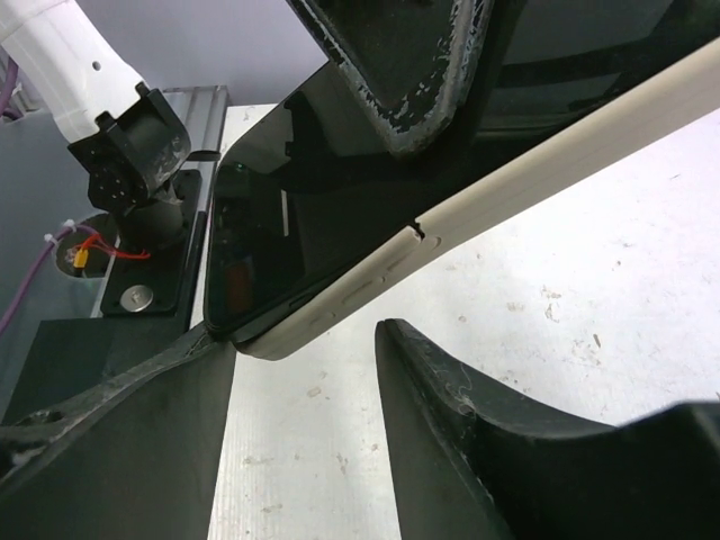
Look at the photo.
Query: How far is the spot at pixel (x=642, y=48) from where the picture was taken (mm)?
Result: 75 mm.
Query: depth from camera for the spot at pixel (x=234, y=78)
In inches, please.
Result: 26.3 in.
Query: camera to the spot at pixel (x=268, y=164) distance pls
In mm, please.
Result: 136 mm.
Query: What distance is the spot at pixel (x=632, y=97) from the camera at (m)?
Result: 0.073 m.
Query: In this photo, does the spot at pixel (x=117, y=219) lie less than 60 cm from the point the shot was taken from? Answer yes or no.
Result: Yes.
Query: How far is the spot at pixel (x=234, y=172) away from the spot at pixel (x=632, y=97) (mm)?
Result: 106 mm.
